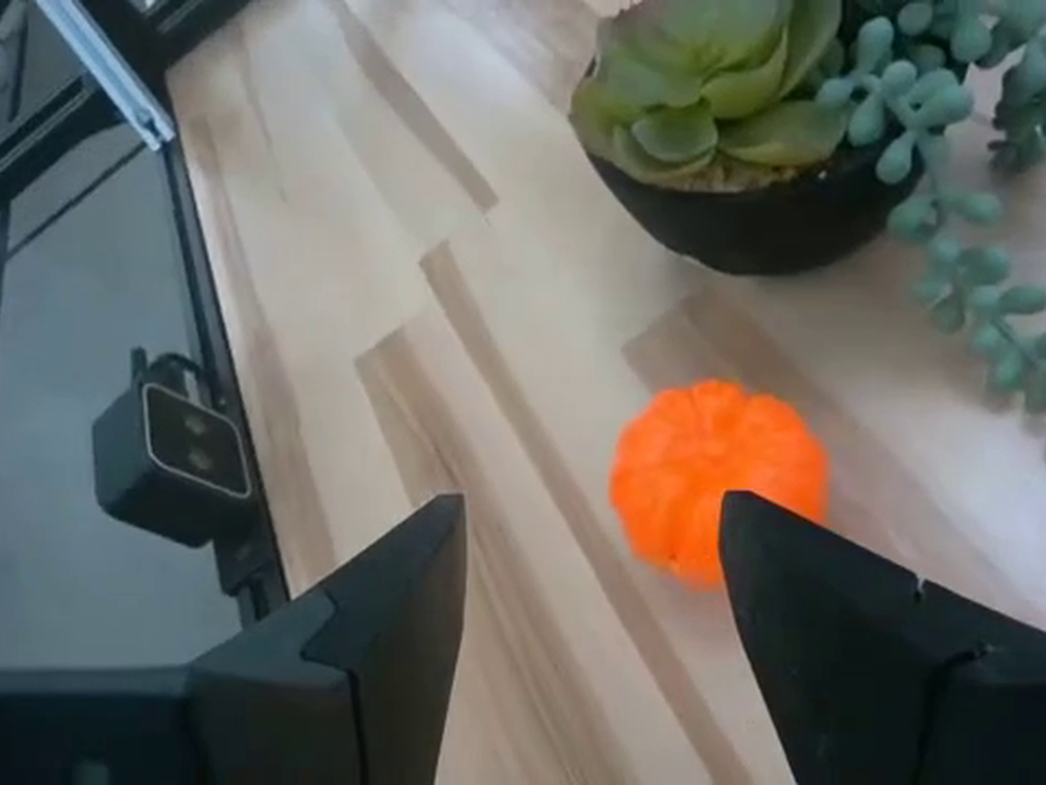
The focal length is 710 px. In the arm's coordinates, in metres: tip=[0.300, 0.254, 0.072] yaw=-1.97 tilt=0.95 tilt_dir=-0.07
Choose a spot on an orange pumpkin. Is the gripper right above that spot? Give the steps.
Orange pumpkin: pixel (715, 439)
Spot straight below the gripper: (719, 629)
Offset right in the picture ≈ 0.010 m
Offset up in the picture ≈ 0.037 m
Picture right, in the arm's axes = (cos(yaw), sin(yaw)) = (cos(-1.97), sin(-1.97)) = (-0.389, -0.921)
Picture up, in the arm's axes = (-sin(yaw), cos(yaw)) = (0.921, -0.389)
Move = offset right × picture right + offset up × picture up = 0.010 × (-0.389, -0.921) + 0.037 × (0.921, -0.389) = (0.030, -0.024) m
Goal = tip + move = (0.300, 0.254) + (0.030, -0.024) = (0.330, 0.230) m
Length of the move = √(0.030² + (-0.024)²) = 0.038 m
Lined up (within 0.02 m)? 0.038 ≥ 0.02, so no
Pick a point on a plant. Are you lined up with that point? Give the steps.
Plant: pixel (687, 107)
Spot straight below the gripper: (719, 629)
Offset right in the picture ≈ 0.021 m (as if seen from straight overhead; perspective puts the point's pixel left of the landing spot)
Offset up in the picture ≈ 0.104 m
Picture right, in the arm's axes = (cos(yaw), sin(yaw)) = (cos(-1.97), sin(-1.97)) = (-0.389, -0.921)
Picture up, in the arm's axes = (-sin(yaw), cos(yaw)) = (0.921, -0.389)
Move = offset right × picture right + offset up × picture up = 0.021 × (-0.389, -0.921) + 0.104 × (0.921, -0.389) = (0.088, -0.060) m
Goal = tip + move = (0.300, 0.254) + (0.088, -0.060) = (0.388, 0.194) m
Length of the move = √(0.088² + (-0.060)²) = 0.107 m
Lined up (within 0.02 m)? 0.107 ≥ 0.02, so no
